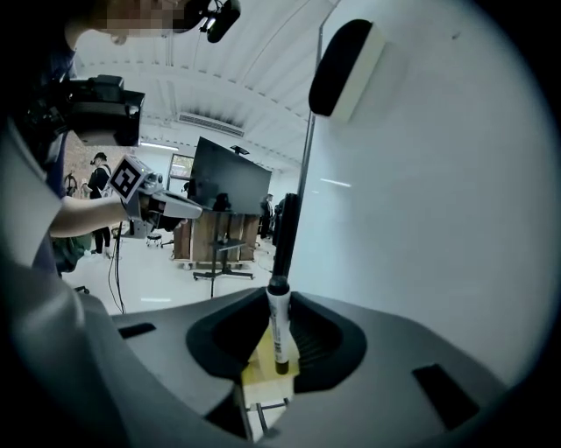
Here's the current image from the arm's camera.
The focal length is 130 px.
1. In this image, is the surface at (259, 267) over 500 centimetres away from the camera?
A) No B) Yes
A
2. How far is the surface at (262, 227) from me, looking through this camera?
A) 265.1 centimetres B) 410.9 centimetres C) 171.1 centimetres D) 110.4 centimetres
B
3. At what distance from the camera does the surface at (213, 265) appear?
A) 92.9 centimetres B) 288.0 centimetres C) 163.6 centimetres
C
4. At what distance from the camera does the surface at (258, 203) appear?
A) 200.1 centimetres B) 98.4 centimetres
A
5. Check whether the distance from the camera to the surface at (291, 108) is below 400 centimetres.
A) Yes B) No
A
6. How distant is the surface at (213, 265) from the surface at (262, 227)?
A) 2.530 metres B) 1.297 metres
A
